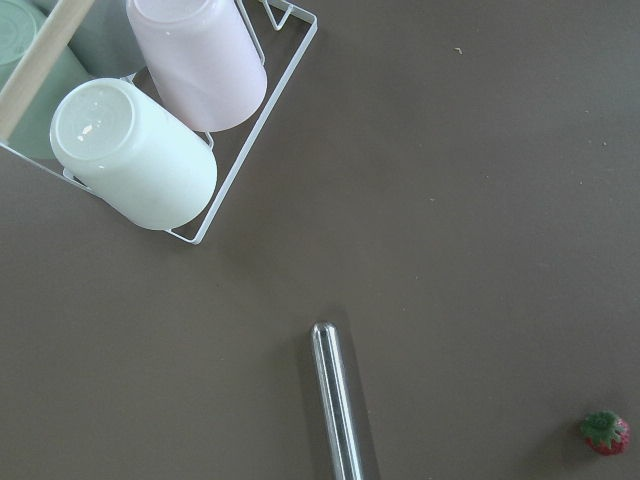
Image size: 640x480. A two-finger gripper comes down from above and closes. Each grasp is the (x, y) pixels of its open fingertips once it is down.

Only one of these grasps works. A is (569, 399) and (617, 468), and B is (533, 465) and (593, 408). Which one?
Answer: A

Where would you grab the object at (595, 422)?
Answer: [[577, 461], [619, 398]]

